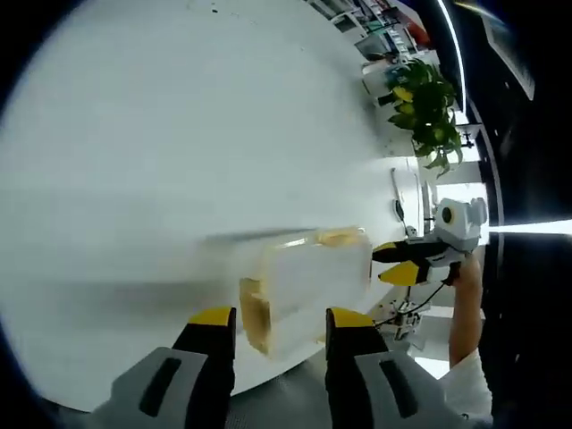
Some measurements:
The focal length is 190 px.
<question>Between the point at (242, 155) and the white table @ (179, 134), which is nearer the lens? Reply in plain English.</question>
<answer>From the camera's viewpoint, the closer of the white table @ (179, 134) and the point at (242, 155) is the white table @ (179, 134).</answer>
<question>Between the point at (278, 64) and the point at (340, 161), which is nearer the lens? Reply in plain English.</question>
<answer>From the camera's viewpoint, the closer of the point at (340, 161) and the point at (278, 64) is the point at (278, 64).</answer>
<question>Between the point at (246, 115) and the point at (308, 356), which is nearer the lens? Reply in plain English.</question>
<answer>From the camera's viewpoint, the closer of the point at (308, 356) and the point at (246, 115) is the point at (246, 115).</answer>
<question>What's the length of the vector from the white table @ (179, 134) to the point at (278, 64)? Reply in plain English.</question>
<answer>The real-world distance between the white table @ (179, 134) and the point at (278, 64) is approximately 0.220 metres.</answer>
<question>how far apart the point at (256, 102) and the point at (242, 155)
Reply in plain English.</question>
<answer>The real-world distance between the point at (256, 102) and the point at (242, 155) is approximately 0.082 metres.</answer>
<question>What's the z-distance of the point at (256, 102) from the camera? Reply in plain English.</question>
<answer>The point at (256, 102) appears at a camera distance of 0.207 metres.</answer>
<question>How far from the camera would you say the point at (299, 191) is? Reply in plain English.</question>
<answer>The point at (299, 191) sits 0.253 metres from the camera.</answer>
